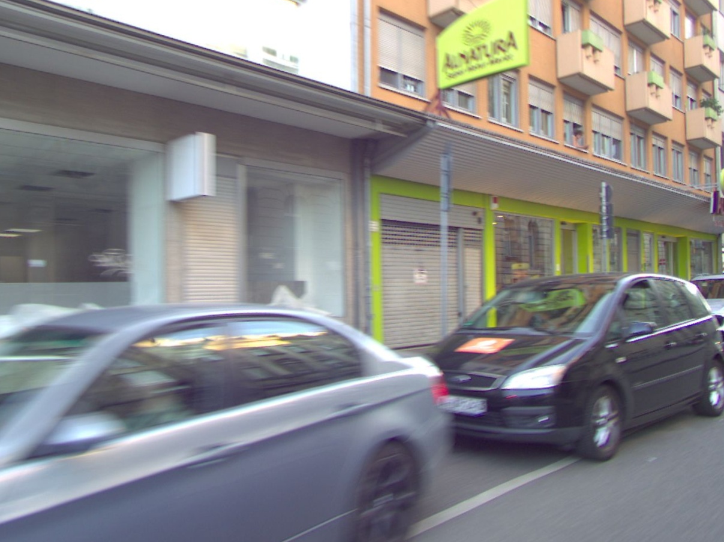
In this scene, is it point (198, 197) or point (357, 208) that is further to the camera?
point (357, 208)

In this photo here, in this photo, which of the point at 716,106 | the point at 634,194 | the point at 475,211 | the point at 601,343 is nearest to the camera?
the point at 601,343

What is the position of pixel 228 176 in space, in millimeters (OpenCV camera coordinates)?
(-2040, -1382, 8870)

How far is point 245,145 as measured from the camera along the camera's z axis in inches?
358

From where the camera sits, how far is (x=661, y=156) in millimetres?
23677

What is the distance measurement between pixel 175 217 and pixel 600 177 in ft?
38.2

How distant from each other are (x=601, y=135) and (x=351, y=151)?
11681 mm

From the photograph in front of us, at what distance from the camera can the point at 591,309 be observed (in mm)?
8056

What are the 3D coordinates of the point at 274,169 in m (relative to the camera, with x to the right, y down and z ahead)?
(-1.49, -1.67, 9.96)

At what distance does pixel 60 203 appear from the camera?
13.1m

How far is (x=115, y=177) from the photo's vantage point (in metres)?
10.1

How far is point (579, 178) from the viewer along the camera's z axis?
609 inches

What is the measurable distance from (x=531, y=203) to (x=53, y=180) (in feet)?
37.6

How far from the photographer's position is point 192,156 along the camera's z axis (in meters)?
7.62

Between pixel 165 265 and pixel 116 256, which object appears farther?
pixel 165 265

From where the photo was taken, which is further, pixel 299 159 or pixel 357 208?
pixel 357 208

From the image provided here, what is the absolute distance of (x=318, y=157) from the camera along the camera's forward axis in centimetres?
1030

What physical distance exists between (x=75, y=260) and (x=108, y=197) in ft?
23.1

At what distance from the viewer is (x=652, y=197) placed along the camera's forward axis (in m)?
19.2

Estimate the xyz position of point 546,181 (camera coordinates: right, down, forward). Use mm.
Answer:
(4217, -2023, 14722)

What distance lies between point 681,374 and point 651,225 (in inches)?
682

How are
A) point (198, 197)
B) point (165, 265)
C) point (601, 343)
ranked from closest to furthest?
point (601, 343) < point (165, 265) < point (198, 197)

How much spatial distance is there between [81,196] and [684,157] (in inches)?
916
